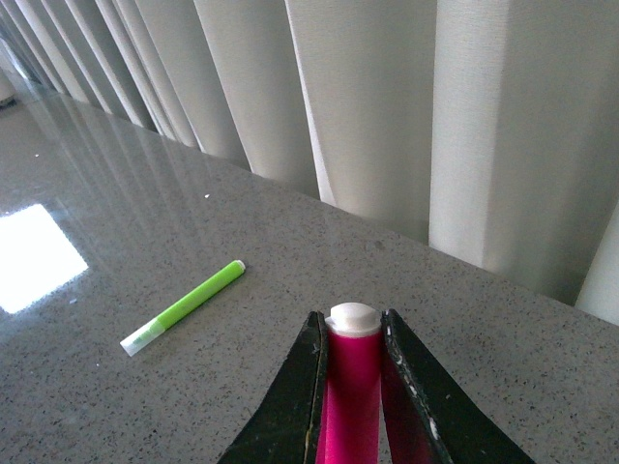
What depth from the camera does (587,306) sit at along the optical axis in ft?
1.03

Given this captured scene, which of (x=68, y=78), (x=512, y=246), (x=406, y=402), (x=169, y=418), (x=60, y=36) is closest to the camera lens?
(x=406, y=402)

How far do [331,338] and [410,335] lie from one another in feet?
0.06

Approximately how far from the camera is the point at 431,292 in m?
0.34

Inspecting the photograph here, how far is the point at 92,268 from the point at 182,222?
12.1 centimetres

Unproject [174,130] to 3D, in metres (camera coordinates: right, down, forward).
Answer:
(-0.249, -0.195, 0.706)

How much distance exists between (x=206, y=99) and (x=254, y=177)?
0.13 m

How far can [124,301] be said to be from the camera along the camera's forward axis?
0.41m

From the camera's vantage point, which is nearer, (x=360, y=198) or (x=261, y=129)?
(x=360, y=198)

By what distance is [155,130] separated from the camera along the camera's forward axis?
32.37 inches

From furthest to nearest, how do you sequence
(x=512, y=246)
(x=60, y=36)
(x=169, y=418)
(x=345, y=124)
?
(x=60, y=36) > (x=345, y=124) > (x=512, y=246) > (x=169, y=418)

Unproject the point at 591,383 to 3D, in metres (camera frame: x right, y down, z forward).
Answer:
(0.189, 0.099, 0.256)

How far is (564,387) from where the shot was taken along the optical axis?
25.7cm

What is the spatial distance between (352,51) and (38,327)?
1.386 feet

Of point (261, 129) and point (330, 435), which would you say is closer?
point (330, 435)

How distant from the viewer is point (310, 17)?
1.062 ft

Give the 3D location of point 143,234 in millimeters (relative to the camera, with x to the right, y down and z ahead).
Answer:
(-220, -3, 509)

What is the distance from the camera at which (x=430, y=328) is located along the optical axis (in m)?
0.31

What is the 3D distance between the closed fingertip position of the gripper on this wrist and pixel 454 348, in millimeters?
231

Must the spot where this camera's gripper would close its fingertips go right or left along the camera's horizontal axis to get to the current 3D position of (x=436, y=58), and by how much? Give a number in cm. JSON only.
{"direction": "right", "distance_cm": 7.8}

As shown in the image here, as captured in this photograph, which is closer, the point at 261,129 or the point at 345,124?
the point at 345,124

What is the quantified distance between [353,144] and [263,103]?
0.450 ft

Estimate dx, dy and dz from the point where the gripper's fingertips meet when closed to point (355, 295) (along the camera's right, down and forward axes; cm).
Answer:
(3.4, 3.2, 25.8)

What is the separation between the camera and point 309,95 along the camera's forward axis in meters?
0.38

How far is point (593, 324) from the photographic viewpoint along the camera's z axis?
289 millimetres

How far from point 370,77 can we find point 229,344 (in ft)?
0.89

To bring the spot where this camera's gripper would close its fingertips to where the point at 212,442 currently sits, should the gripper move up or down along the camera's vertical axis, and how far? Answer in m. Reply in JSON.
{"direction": "down", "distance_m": 0.124}
